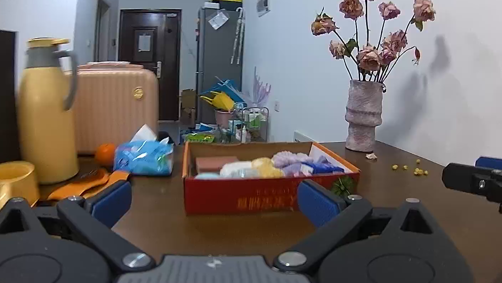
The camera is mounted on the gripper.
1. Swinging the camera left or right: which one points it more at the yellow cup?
left
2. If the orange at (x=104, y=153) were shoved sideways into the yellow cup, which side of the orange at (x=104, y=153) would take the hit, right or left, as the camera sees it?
left
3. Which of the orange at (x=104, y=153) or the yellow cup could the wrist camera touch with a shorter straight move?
the yellow cup
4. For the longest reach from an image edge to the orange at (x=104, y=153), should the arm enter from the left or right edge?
right
